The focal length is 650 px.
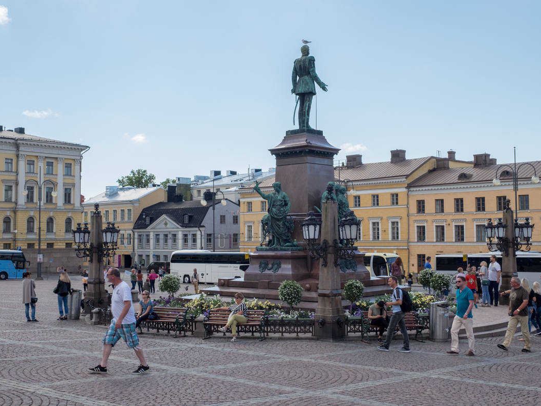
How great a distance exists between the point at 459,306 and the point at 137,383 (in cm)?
681

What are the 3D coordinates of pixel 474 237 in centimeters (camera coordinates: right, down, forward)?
(1853, 313, 5860)

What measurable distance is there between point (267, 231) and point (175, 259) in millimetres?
33975

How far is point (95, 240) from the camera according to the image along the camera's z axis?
22.1 m

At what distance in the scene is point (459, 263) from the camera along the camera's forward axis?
132 feet

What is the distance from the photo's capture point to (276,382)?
10640 millimetres

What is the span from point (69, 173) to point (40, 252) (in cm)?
1307

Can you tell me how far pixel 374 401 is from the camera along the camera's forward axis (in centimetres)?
920

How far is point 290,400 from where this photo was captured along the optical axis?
930 centimetres

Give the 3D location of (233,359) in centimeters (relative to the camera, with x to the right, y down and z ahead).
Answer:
(-73, 312, 1294)

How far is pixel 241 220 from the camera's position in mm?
75231

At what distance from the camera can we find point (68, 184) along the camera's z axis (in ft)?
247

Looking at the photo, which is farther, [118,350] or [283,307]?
[283,307]

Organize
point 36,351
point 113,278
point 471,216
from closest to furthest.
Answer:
point 113,278 → point 36,351 → point 471,216

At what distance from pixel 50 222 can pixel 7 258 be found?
16.2 meters

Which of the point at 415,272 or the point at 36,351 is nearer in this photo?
the point at 36,351

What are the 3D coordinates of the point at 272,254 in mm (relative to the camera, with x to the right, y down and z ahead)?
(65, 1584, 20110)

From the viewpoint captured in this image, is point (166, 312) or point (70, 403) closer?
point (70, 403)

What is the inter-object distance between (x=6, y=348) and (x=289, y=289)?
22.0ft

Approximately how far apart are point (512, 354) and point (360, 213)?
52.9 meters

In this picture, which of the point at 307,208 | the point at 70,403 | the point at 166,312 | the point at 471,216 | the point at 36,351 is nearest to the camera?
the point at 70,403

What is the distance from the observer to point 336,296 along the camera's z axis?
15.4m

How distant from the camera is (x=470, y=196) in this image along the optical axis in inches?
2332
